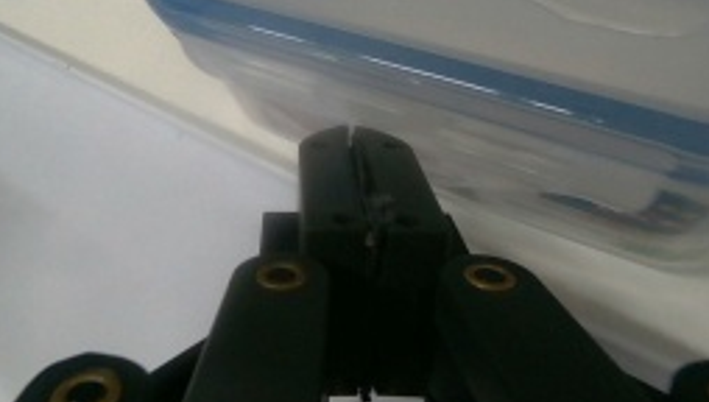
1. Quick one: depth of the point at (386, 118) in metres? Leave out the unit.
0.100
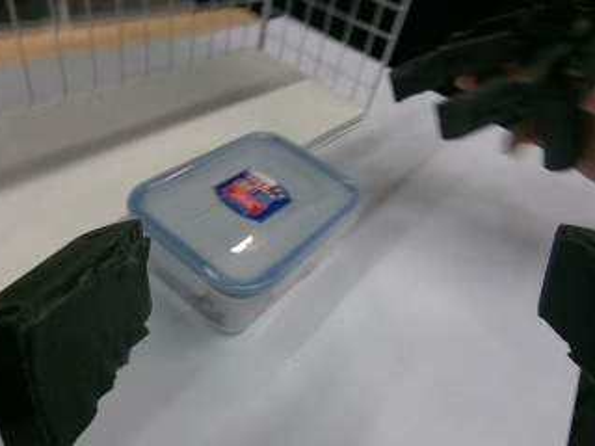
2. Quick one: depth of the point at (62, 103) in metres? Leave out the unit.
0.312
